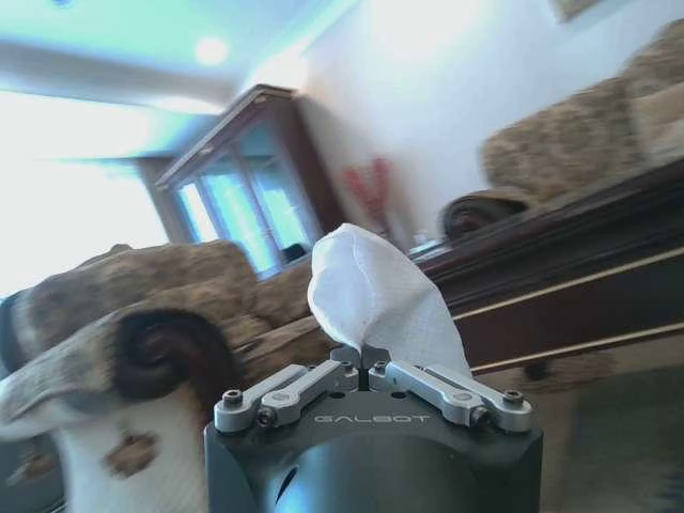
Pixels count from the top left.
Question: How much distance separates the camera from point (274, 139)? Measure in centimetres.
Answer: 307.2 cm

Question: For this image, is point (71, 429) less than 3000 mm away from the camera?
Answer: yes

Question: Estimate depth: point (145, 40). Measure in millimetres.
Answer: 2801 mm

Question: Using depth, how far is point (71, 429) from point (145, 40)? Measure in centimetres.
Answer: 256.5 cm

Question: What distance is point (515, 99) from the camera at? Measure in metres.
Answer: 2.495 m

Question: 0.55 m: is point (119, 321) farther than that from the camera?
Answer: yes

